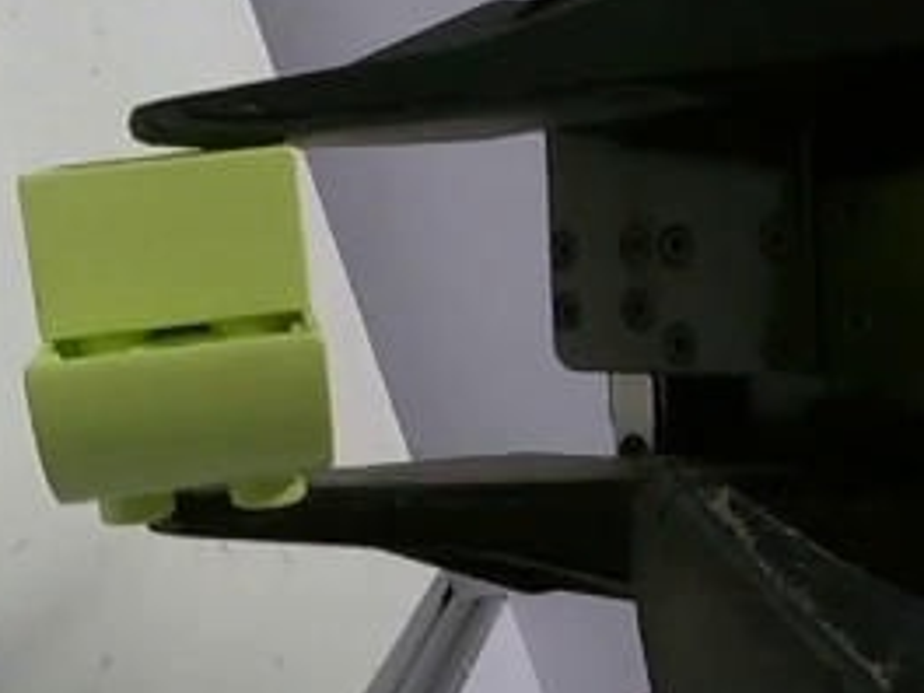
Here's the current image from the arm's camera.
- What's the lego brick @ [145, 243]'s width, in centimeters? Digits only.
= 1.9
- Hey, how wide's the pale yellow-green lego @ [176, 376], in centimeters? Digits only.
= 3.2
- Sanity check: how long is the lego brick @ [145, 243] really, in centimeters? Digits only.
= 3.1
